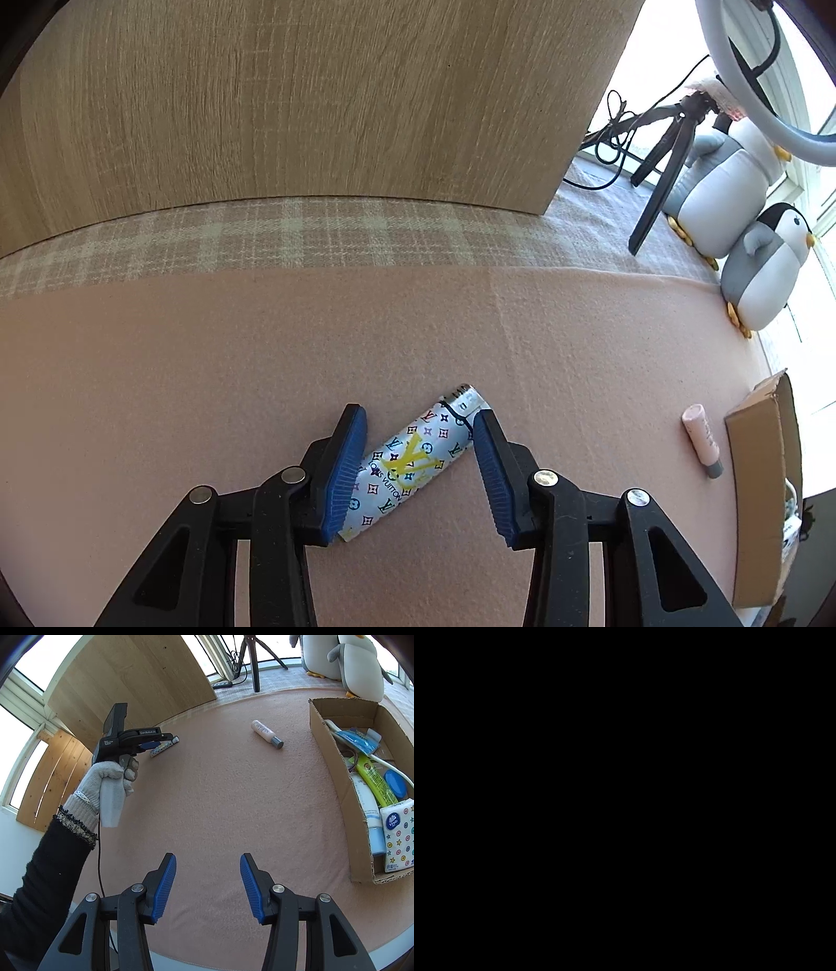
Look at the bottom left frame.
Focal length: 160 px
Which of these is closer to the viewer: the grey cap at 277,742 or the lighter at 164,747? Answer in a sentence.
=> Of the grey cap at 277,742 and the lighter at 164,747, nearest the camera position is the grey cap.
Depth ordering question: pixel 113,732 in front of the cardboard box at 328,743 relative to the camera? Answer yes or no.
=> no
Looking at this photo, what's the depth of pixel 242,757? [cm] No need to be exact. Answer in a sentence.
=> The range from the camera to pixel 242,757 is 26 cm.
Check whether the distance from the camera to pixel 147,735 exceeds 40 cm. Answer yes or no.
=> no
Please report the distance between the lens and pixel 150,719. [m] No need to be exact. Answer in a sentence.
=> In camera coordinates, pixel 150,719 has a depth of 0.45 m.
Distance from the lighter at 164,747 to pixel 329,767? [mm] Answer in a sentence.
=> The actual distance between pixel 329,767 and the lighter at 164,747 is close to 345 mm.
